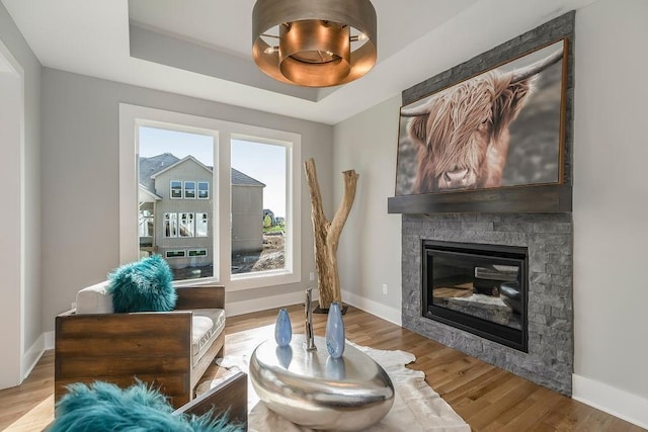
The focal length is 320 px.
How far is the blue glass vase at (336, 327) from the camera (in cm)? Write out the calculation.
Edges: (335, 302), (335, 359)
Real size ~ 32.4 cm
Apparent size = 359 - 302 = 57 px
Depth = focal length * real size / apparent size = 320 * 32.4 / 57 = 181.9 cm
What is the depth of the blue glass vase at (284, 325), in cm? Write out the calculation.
Edges: (283, 308), (283, 346)
Real size ~ 24.2 cm
Apparent size = 346 - 308 = 38 px
Depth = focal length * real size / apparent size = 320 * 24.2 / 38 = 203.8 cm
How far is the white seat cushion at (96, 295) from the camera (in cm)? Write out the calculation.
Edges: (75, 299), (112, 299)
Real size ~ 21.9 cm
Apparent size = 112 - 75 = 37 px
Depth = focal length * real size / apparent size = 320 * 21.9 / 37 = 189.4 cm
